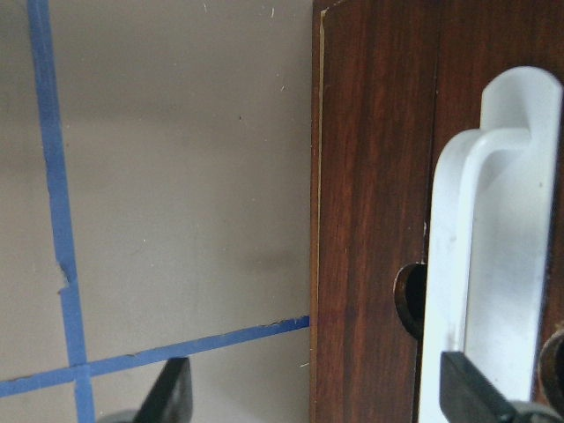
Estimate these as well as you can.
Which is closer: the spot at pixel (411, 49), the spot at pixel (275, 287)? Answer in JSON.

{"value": "spot at pixel (411, 49)"}

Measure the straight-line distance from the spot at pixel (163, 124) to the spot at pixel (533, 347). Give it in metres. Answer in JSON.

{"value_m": 0.218}

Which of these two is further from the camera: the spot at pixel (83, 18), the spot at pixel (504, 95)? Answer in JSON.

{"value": "spot at pixel (83, 18)"}

